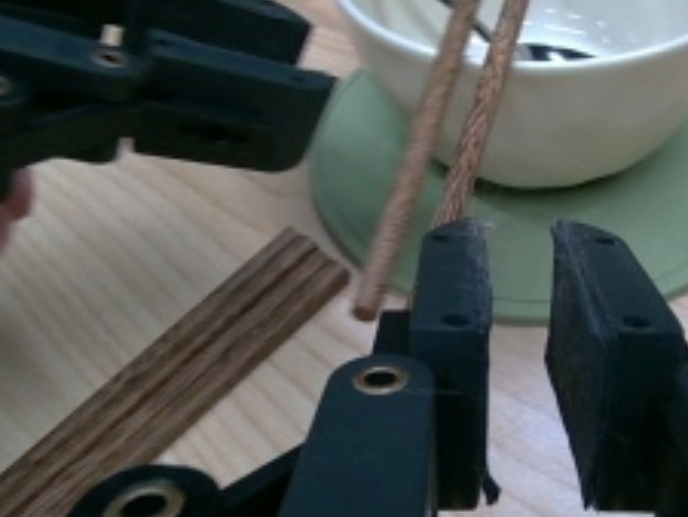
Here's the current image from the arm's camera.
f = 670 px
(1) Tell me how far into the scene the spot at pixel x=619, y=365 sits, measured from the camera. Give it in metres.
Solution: Maybe 0.071 m.
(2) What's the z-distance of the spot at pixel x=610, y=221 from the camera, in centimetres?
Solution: Looks like 19.2 cm.
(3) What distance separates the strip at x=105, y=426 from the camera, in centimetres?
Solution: Close to 18.6 cm.
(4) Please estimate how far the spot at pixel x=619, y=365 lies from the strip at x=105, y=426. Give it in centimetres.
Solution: Looks like 15.0 cm.
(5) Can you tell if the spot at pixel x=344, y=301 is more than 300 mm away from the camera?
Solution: no
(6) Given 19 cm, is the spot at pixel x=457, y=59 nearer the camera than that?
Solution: yes
